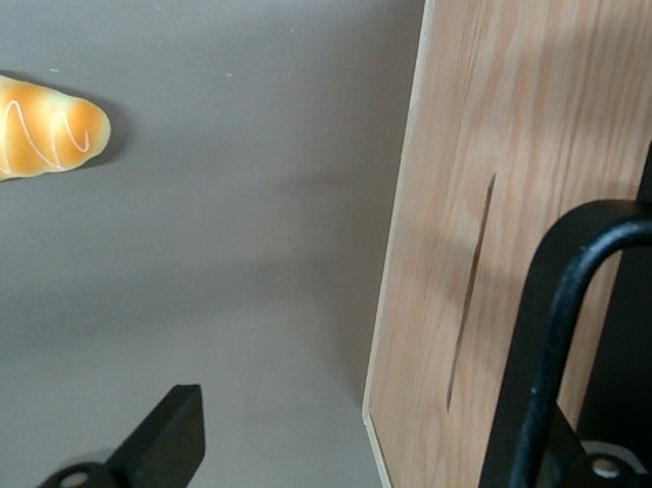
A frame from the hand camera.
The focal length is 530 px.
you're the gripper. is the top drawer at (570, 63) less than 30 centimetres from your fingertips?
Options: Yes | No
Yes
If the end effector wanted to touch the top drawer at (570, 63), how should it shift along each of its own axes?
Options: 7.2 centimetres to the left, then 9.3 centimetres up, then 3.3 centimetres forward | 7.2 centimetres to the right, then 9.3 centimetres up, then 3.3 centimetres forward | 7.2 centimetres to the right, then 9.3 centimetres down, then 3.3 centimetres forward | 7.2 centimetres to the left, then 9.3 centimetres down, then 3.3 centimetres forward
7.2 centimetres to the right, then 9.3 centimetres up, then 3.3 centimetres forward
